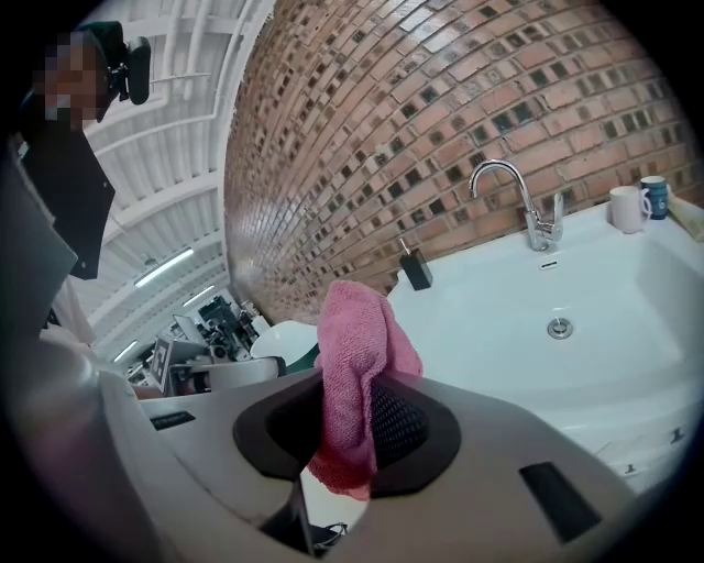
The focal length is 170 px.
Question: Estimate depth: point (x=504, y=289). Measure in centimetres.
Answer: Close to 32.6 centimetres.

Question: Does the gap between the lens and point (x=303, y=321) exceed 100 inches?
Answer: No.

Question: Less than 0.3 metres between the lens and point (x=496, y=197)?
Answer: No.

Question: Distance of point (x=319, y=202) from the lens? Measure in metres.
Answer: I'd estimate 0.809 metres.

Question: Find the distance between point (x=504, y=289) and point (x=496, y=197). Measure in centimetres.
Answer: About 27.3 centimetres apart.

